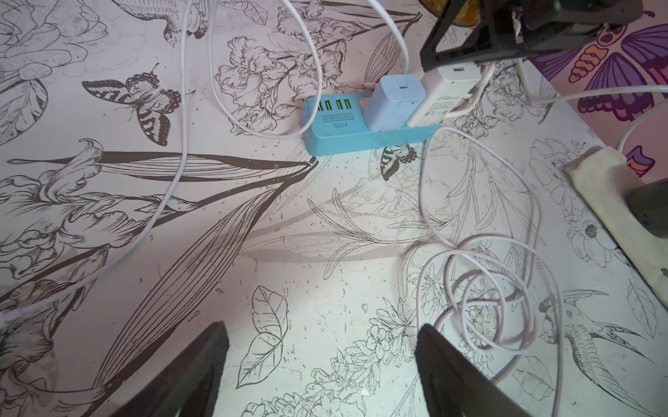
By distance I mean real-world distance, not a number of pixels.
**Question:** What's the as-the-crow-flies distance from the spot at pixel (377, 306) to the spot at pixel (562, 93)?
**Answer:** 52.8cm

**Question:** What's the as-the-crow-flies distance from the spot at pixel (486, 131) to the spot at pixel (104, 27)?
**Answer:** 47.4cm

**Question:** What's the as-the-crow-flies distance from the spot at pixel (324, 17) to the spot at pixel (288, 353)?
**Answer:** 38.9cm

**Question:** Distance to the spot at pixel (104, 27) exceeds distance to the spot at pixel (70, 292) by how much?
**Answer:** 8.4cm

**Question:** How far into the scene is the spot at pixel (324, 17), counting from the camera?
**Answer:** 33.2cm

